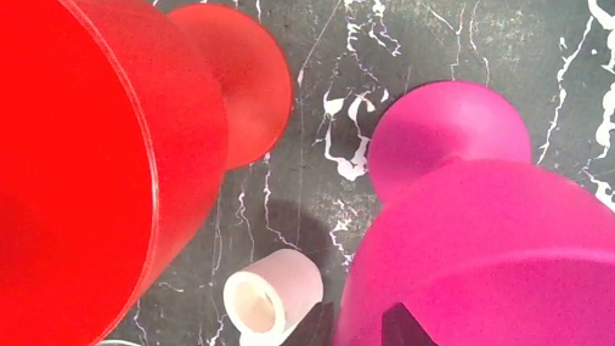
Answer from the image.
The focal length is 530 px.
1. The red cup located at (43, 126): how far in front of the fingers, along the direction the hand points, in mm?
39mm
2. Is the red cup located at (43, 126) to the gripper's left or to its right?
left
